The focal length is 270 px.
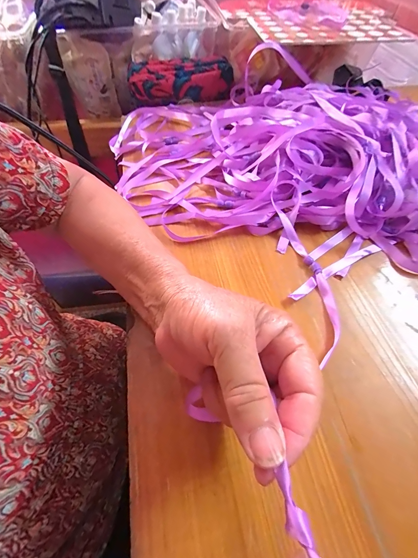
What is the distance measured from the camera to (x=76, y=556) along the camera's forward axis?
283mm

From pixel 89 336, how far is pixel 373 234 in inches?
14.74

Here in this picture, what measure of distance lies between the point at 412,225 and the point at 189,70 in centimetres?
41.9

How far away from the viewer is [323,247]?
28.8cm

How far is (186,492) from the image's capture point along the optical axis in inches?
6.94

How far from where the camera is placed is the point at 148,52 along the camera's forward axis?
1.518 feet

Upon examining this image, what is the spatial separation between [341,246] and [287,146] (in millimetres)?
135

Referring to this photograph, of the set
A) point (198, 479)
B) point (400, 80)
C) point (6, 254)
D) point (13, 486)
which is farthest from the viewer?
point (400, 80)

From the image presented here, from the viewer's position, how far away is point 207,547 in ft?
0.53

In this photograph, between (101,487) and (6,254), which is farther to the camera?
(101,487)

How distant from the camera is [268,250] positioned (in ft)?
0.94

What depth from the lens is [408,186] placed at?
29.7cm

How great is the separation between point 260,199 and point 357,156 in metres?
0.13

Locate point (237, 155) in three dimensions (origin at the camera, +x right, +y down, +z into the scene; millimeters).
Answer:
(37, -160, 345)

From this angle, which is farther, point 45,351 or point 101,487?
point 101,487

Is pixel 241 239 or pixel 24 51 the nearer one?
pixel 241 239

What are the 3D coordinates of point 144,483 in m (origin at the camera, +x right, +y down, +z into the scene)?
(-0.044, 0.139, 0.181)

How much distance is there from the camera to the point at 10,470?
0.682 ft

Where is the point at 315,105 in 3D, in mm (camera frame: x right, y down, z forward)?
(142, -232, 354)

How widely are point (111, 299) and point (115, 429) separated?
0.73m

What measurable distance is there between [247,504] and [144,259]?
0.593 ft

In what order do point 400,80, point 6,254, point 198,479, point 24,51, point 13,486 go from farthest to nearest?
point 400,80 > point 24,51 > point 6,254 > point 13,486 > point 198,479

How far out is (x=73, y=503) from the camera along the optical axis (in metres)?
0.26
